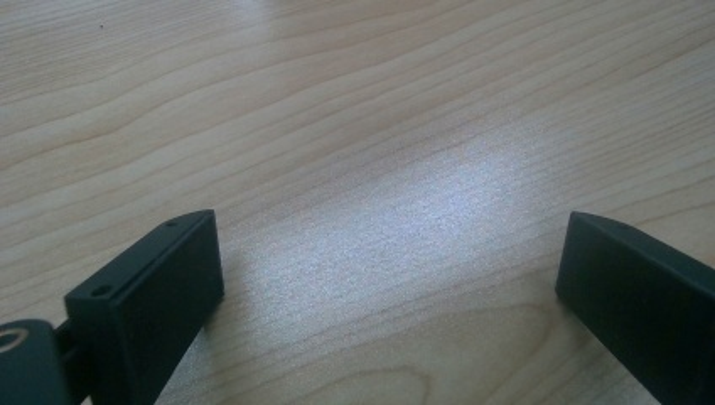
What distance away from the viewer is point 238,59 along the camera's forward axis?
0.463ft

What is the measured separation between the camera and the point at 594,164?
121 mm

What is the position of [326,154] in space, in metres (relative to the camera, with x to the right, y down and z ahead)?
(-0.010, -0.016, 0.122)

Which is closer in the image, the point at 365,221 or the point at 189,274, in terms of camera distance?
the point at 189,274

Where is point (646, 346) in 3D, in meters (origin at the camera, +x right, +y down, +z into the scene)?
(0.052, 0.026, 0.065)

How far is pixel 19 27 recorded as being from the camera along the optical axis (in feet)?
0.49

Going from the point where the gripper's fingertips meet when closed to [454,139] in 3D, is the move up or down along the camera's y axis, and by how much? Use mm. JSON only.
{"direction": "up", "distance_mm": 29}

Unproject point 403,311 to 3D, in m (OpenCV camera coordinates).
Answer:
(0.013, 0.030, 0.099)

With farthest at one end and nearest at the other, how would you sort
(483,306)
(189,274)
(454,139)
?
(454,139) > (483,306) > (189,274)

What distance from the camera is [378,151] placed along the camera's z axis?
123 millimetres

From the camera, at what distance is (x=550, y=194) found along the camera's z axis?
11.6 centimetres

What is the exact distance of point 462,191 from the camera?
11.6cm

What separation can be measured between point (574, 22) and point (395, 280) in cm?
13.6

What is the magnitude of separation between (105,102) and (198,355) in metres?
0.10

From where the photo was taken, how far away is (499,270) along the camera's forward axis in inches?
4.12

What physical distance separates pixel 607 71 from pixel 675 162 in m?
0.04

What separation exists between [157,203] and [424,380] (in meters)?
0.09

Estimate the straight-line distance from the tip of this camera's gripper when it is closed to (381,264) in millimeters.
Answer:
13

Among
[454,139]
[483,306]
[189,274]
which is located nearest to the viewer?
[189,274]

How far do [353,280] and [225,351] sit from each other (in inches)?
1.50

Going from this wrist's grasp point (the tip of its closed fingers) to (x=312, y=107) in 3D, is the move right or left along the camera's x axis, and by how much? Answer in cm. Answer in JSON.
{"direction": "left", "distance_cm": 2.5}

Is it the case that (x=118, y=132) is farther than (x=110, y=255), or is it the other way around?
(x=118, y=132)

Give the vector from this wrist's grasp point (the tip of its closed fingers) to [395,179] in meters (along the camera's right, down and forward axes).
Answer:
(0.003, -0.015, 0.004)

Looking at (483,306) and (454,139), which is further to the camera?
(454,139)

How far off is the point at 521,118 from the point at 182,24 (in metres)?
0.14

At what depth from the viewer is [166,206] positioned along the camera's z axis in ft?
0.37

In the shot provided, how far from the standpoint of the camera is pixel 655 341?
0.207 ft
